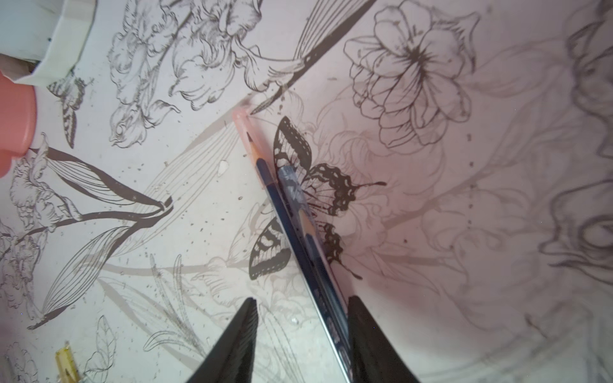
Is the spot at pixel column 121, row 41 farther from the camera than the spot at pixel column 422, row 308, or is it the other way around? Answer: The spot at pixel column 121, row 41
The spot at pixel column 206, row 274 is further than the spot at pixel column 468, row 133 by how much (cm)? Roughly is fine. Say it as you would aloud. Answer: Five centimetres
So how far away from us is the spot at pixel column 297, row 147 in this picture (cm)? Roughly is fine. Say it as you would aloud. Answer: Twelve centimetres
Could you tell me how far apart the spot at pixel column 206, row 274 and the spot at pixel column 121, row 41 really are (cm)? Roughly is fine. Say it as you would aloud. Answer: Nineteen centimetres
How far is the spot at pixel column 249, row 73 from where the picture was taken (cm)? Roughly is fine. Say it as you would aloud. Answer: Thirteen centimetres
